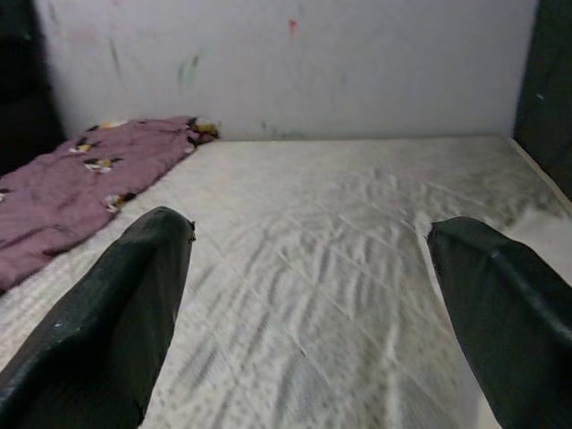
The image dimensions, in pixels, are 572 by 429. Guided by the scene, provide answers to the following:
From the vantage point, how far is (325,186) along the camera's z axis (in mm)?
988

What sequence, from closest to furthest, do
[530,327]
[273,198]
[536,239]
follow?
1. [530,327]
2. [536,239]
3. [273,198]

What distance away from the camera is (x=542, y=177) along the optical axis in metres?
0.883

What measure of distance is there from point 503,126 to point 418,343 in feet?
3.053

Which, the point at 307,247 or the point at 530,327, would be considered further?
the point at 307,247

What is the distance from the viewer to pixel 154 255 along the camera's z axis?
73 millimetres

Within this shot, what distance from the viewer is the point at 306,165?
1130mm

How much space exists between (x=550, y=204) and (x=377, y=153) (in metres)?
0.492

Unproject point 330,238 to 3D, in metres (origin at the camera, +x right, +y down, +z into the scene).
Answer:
(0.096, 0.056, 0.772)

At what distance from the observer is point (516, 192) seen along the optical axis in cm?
85.1

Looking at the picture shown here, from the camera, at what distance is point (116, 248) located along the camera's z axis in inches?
2.85

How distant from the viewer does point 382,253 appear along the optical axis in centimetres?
70.9

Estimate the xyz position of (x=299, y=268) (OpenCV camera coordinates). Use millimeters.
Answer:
(29, 108, 693)

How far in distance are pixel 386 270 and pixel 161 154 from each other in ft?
3.162

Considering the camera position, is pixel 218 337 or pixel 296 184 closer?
pixel 218 337

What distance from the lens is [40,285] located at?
2.436ft

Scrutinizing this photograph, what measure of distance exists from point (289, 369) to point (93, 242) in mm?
611

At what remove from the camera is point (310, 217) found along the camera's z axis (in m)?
0.855

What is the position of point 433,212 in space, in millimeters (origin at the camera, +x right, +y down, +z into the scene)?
(336, 1, 817)

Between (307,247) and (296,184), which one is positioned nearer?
(307,247)

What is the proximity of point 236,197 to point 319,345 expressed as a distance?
54.2cm

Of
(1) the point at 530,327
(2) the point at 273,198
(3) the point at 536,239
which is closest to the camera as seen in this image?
(1) the point at 530,327

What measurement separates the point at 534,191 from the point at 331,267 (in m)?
0.538
